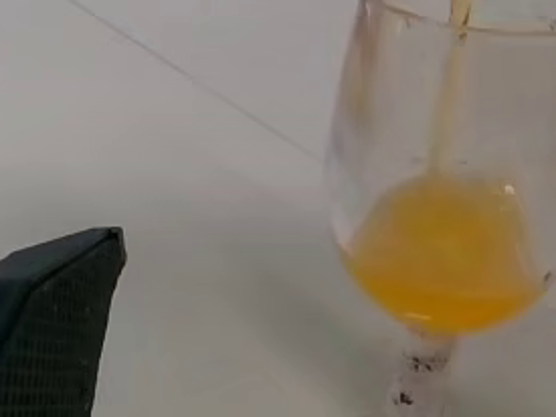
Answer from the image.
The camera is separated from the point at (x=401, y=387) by 10.0in.
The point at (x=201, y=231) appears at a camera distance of 15.9in.
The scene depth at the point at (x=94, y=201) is 16.6in.
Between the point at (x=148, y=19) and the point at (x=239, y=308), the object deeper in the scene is the point at (x=148, y=19).
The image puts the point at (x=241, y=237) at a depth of 15.8in.
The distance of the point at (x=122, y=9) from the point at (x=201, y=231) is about 13.5in.
